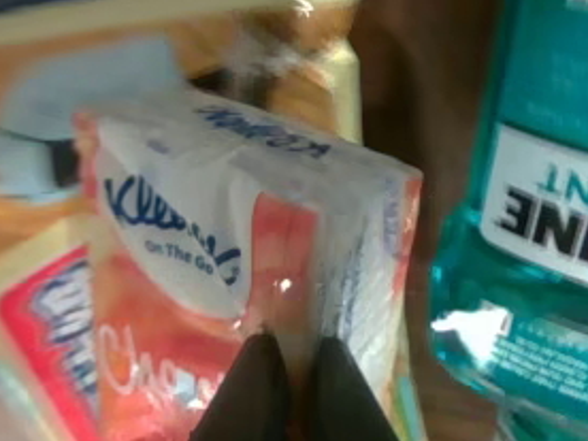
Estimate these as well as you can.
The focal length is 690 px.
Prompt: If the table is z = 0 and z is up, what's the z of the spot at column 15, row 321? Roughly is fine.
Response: about 6 centimeters

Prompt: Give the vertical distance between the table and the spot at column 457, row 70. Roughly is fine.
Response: about 0 centimeters

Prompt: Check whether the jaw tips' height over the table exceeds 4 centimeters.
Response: yep

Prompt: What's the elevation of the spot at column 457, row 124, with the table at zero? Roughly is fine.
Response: about 0 centimeters

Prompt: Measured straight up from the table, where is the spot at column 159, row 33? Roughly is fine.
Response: about 4 centimeters

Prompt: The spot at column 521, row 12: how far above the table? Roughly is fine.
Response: about 3 centimeters

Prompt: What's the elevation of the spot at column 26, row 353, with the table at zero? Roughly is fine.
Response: about 6 centimeters

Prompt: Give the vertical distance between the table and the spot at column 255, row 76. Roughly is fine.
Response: about 3 centimeters

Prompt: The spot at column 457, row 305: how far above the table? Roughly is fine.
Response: about 4 centimeters

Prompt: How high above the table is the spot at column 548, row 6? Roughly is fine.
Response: about 3 centimeters

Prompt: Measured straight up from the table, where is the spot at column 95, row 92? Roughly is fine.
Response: about 5 centimeters

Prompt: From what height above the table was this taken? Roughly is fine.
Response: about 14 centimeters

